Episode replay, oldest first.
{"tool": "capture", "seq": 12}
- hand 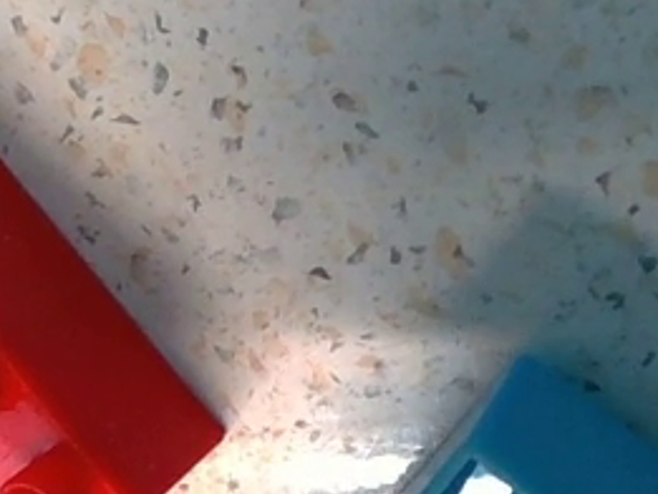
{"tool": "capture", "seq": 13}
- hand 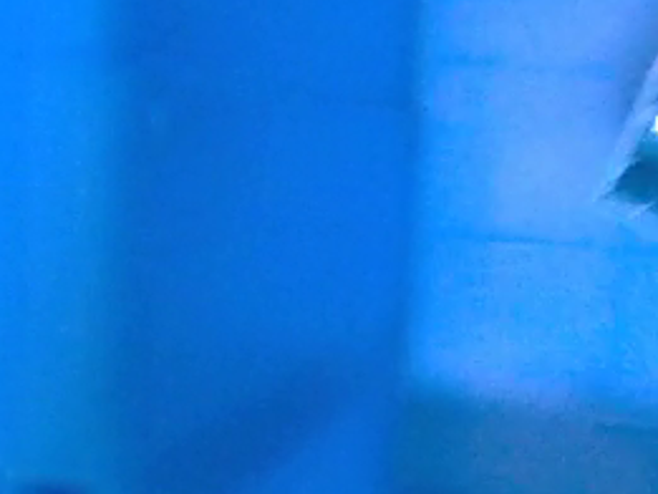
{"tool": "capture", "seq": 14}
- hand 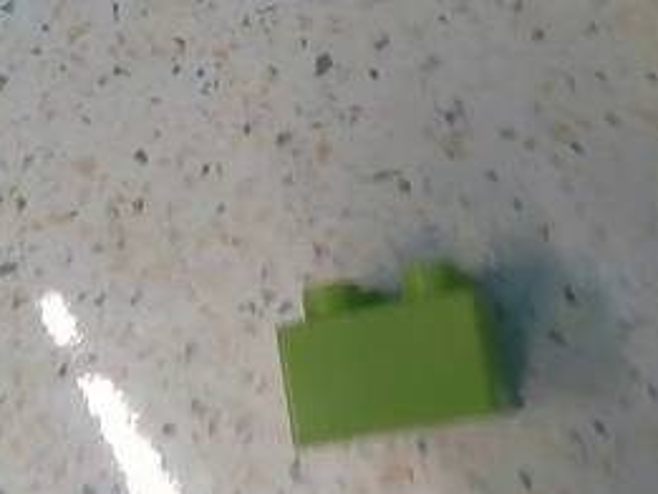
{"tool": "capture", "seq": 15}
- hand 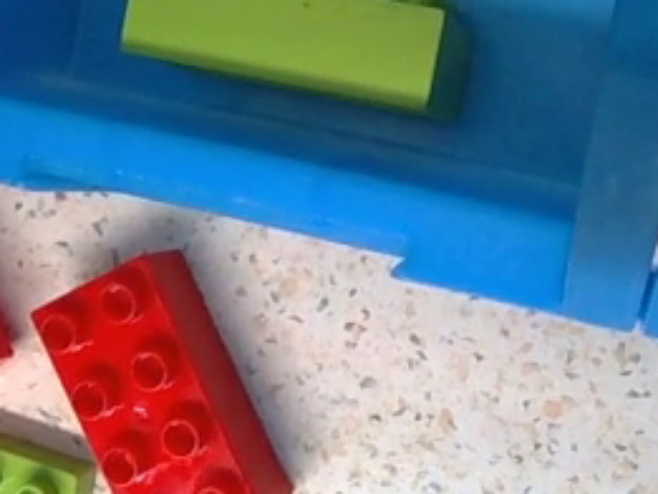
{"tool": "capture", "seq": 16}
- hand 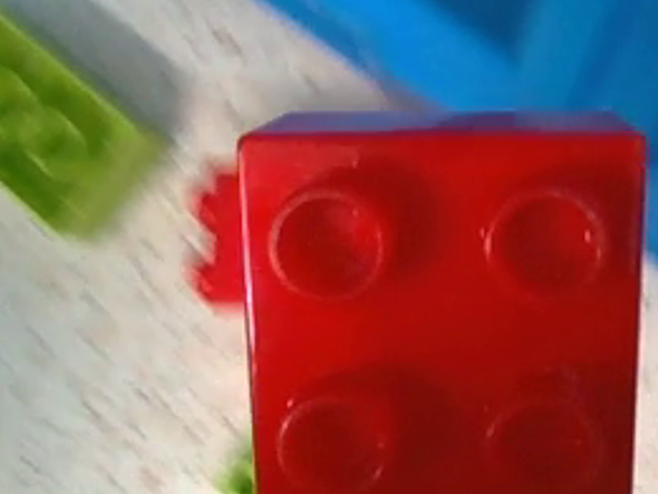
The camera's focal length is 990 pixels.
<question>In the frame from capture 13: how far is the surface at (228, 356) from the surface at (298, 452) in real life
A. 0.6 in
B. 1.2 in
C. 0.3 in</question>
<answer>B. 1.2 in</answer>
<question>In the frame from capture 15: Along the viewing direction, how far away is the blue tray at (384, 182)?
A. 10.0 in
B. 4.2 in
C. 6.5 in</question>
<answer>C. 6.5 in</answer>
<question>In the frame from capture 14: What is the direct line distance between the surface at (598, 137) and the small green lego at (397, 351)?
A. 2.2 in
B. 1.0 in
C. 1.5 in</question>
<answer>A. 2.2 in</answer>
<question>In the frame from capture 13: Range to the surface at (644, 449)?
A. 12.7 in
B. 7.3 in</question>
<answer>B. 7.3 in</answer>
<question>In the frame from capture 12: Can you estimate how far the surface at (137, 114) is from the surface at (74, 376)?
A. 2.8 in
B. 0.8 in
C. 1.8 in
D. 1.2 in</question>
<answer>D. 1.2 in</answer>
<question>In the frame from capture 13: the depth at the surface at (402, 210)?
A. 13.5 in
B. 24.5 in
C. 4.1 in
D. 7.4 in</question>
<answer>D. 7.4 in</answer>
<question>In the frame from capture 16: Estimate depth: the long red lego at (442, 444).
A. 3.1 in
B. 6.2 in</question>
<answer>A. 3.1 in</answer>
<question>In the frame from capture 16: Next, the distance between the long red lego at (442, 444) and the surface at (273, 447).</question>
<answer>0.5 in.</answer>
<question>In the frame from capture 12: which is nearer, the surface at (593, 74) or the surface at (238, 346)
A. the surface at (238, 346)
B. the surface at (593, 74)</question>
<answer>B. the surface at (593, 74)</answer>
